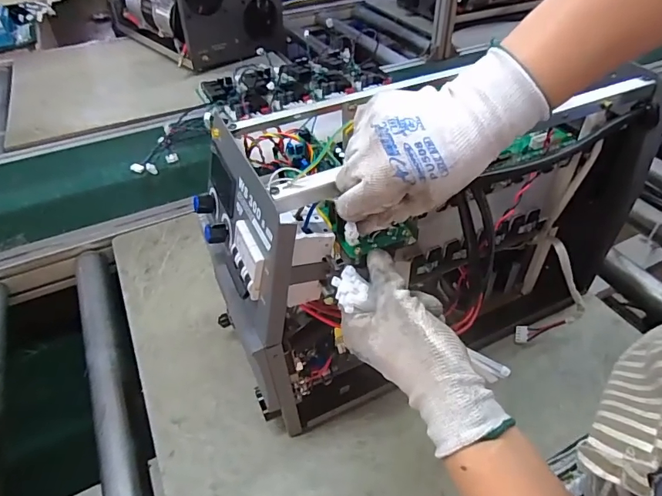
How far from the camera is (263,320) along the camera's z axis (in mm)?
367

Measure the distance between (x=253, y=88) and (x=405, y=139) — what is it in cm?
75.5

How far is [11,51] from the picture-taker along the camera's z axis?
1.469 m

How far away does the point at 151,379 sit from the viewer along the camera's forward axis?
22.07 inches

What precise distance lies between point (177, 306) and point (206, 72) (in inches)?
33.99

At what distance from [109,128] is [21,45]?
0.756 m

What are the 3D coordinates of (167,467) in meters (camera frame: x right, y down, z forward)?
(-0.174, 0.235, 0.483)

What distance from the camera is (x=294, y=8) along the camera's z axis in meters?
1.701

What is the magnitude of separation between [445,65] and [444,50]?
40 millimetres

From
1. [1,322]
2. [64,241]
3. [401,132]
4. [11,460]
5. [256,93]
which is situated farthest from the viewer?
[11,460]

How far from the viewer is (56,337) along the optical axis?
1509 millimetres

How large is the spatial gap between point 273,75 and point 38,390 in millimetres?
1194

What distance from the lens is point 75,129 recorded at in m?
1.020

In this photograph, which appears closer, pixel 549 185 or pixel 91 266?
pixel 549 185

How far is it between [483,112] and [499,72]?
0.028 m

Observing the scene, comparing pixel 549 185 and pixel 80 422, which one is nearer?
pixel 549 185

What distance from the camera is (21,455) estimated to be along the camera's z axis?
1241 mm

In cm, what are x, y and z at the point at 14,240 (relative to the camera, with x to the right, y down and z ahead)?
(-52.8, -1.2, 76.0)

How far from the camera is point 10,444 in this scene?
1248 mm

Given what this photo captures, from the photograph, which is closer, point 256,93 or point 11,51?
point 256,93

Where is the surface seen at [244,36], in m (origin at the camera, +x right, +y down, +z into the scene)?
(-0.251, -0.616, 1.312)

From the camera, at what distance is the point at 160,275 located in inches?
27.43

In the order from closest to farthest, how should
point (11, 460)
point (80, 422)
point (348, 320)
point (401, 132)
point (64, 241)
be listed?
point (401, 132) < point (348, 320) < point (64, 241) < point (11, 460) < point (80, 422)
